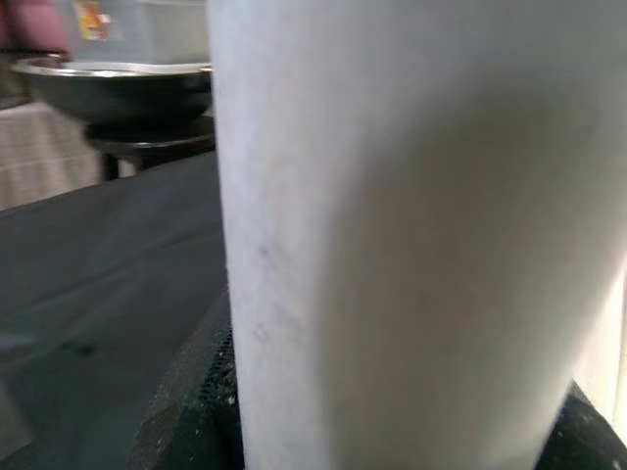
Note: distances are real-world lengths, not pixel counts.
[request] How far is the spot at <214, 373> away from the spot at <513, 412>? Use a full sentence.
[reply] The straight-line distance between the spot at <214, 373> and the spot at <513, 412> is 4.8 cm.
[request] Distance of the spot at <220, 359> relative to the spot at <383, 415>? Use a full sentence.
[reply] Between the spot at <383, 415> and the spot at <220, 359>, the distance is 2.8 cm.
[request] Camera distance of the spot at <329, 76>? Use a full sentence.
[reply] The z-distance from the camera to the spot at <329, 76> is 4.9 cm.
[request] Estimate how far from the lens the spot at <579, 144> is. Use a full sentence.
[reply] The z-distance from the camera to the spot at <579, 144> is 4.9 cm.
